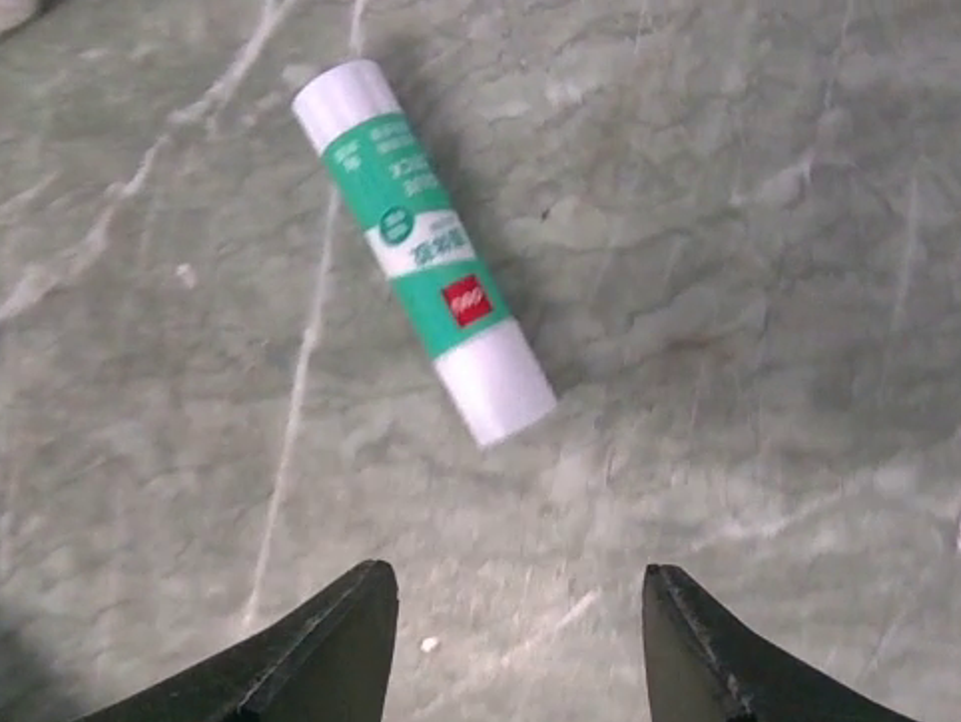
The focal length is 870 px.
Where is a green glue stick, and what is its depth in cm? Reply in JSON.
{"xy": [345, 106], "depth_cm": 17.1}
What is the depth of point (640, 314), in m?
0.19
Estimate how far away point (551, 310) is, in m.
0.19
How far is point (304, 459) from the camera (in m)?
0.21
